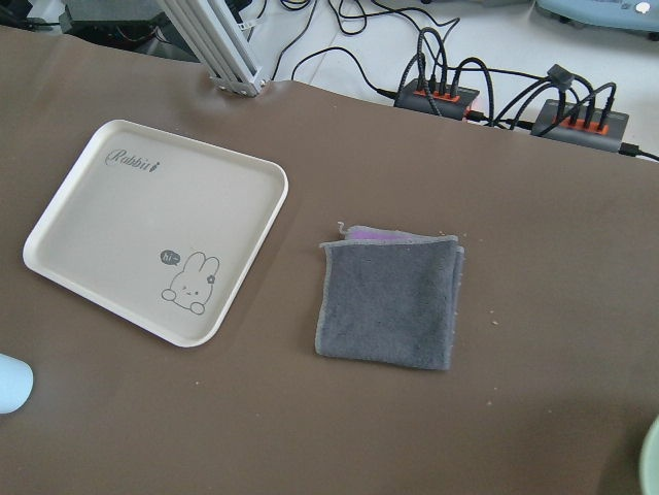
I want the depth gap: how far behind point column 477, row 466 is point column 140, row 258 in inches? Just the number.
6.7
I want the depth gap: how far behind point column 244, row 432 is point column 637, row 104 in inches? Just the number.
4.3
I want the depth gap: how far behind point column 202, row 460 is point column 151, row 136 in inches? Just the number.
6.7
